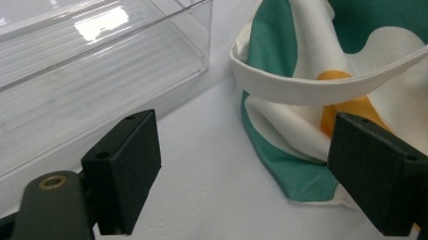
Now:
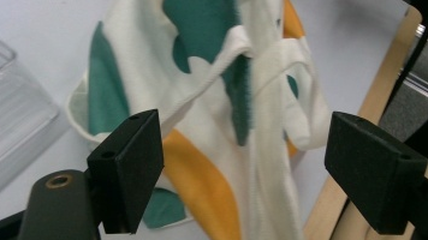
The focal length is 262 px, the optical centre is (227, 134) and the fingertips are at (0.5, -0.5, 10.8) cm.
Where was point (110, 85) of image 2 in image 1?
[273, 47]
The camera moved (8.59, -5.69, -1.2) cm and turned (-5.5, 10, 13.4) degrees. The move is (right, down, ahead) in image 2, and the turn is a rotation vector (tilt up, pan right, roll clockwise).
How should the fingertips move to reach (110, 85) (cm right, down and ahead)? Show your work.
Match in image 1: (273, 47)
Lens distortion: small
Without the rotation = (273, 47) rotated by (5.5, -10, -13.4) degrees = (203, 16)
Disparity in x = 203 - 110 = 93 px
Pixels from centre = 203 - 227 = -24 px
Depth = (focal length * move right - pixels from centre * move ahead) / disparity = (262 * 8.59 - (-24) * (-1.2)) / 93 = (2250.58 - 28.8) / 93 = 2221.78 / 93 = 23.9 cm
Right of the camera = (x - centre x) * depth / focal length = (110 - 227) * 23.9 / 262 = -10.7 cm
Down from the camera = (y - centre y) * depth / focal length = (85 - 134) * 23.9 / 262 = -4.5 cm
From the fingertips = (right, down, depth) - fingertips = (-10.7, -4.5, 23.9) - (0.5, -0.5, 10.8) = (-11.2, -4.0, 13.1) cm
If I closed now, would that point be between the fingertips? no
